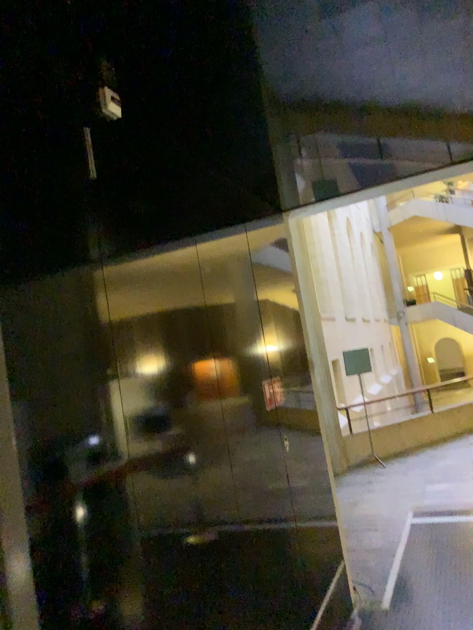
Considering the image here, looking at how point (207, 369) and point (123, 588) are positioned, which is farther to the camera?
point (207, 369)

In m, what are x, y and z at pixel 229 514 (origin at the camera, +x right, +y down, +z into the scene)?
(-0.03, 0.85, 2.14)

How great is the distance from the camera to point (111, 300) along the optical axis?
1.66 metres

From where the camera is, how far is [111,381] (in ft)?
5.22

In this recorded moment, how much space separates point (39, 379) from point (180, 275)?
925 millimetres

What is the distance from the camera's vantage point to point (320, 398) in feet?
12.6

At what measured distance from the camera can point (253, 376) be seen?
9.32ft

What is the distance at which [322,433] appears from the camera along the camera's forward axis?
3902mm

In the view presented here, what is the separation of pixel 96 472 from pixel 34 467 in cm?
25

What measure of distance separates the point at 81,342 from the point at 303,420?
229 cm

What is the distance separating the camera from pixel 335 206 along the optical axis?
380 cm

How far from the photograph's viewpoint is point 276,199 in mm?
3906

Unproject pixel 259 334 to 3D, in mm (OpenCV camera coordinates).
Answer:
(135, 154, 3029)

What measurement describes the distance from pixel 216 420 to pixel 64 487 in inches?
36.0

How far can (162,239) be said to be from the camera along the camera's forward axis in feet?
6.76

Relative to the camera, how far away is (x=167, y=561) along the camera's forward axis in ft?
5.51

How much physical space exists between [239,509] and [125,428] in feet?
2.83

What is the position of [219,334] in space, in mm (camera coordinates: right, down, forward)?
(-75, 123, 2420)

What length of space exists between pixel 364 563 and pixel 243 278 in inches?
121
